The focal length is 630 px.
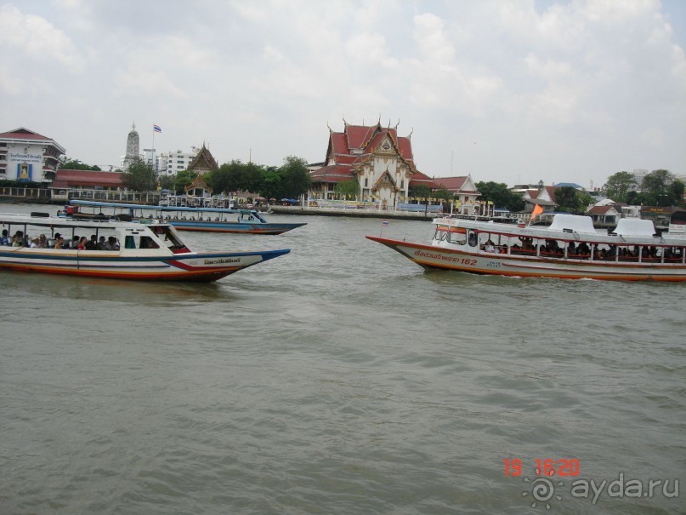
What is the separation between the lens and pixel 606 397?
8289mm

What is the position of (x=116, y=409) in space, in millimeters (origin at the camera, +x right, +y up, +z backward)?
(-2509, -1688, -7016)

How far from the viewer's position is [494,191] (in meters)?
75.7

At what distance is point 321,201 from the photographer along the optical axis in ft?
219

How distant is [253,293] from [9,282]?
5.51 m

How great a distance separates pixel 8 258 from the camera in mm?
15117

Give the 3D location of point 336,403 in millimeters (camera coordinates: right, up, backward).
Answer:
(-80, -1720, -7484)

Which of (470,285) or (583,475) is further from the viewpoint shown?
(470,285)

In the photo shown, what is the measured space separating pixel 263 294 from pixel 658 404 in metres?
8.70

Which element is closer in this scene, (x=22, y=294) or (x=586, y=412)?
(x=586, y=412)

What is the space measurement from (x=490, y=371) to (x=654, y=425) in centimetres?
227

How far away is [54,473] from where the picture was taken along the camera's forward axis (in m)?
5.57

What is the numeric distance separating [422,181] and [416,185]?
54.6 inches

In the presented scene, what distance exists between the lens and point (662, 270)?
66.8ft

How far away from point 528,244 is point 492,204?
55.3 meters

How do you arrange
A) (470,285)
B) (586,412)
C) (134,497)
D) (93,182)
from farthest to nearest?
(93,182) > (470,285) > (586,412) > (134,497)

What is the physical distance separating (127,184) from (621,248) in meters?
63.4

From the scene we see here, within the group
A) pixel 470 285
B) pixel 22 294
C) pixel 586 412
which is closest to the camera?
pixel 586 412

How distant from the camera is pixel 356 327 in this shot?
11.6m

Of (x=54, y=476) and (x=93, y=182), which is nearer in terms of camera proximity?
(x=54, y=476)

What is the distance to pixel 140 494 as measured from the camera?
17.6 ft

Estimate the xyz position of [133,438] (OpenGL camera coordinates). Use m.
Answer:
(-2.09, -1.81, -6.33)

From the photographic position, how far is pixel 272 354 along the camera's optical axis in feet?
30.9
